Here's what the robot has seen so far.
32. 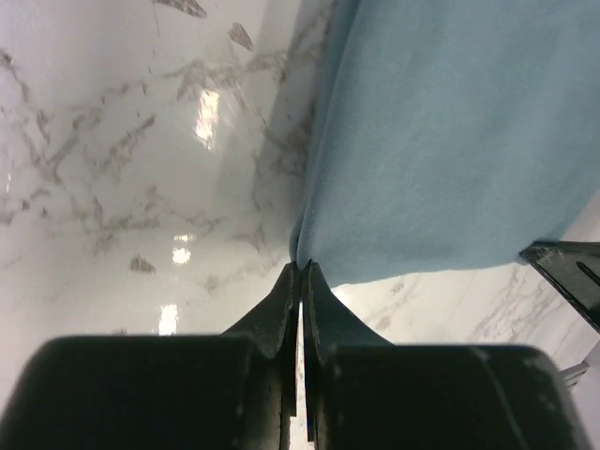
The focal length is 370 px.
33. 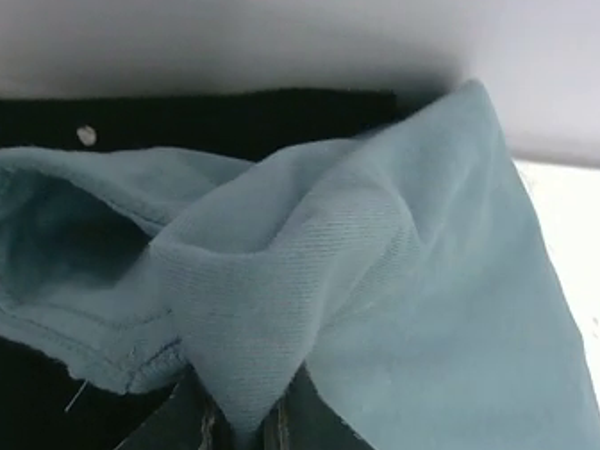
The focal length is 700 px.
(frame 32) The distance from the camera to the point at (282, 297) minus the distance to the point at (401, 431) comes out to 7.4 centimetres.
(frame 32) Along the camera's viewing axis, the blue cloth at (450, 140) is 18.4 centimetres out.
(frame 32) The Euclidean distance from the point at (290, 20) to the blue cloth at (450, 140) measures 10.2 centimetres.
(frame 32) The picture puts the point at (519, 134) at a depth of 20.5 centimetres.
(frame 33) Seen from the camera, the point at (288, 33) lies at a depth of 22.3 centimetres.
